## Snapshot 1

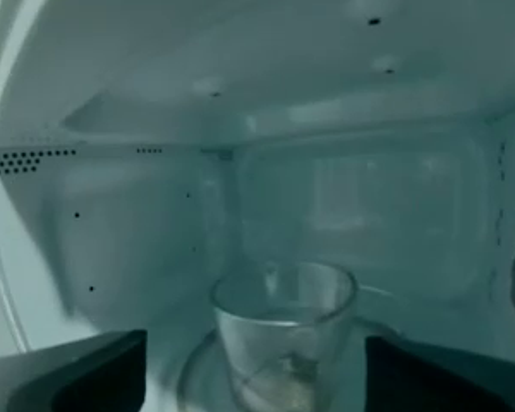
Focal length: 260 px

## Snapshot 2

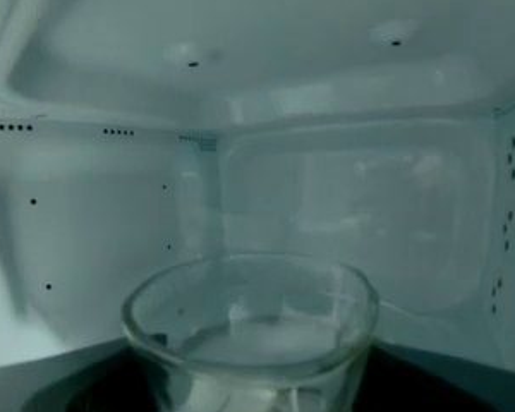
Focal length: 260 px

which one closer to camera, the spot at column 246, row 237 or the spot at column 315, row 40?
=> The spot at column 315, row 40.
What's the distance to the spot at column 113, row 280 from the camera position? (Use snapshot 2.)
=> About 0.212 m.
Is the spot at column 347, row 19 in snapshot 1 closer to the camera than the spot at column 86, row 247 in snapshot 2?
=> Yep.
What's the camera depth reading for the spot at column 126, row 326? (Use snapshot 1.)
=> About 0.215 m.
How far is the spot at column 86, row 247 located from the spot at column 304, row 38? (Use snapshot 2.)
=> About 0.220 m.
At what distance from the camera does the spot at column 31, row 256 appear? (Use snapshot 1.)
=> About 0.143 m.
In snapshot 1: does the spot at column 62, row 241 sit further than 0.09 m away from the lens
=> Yep.
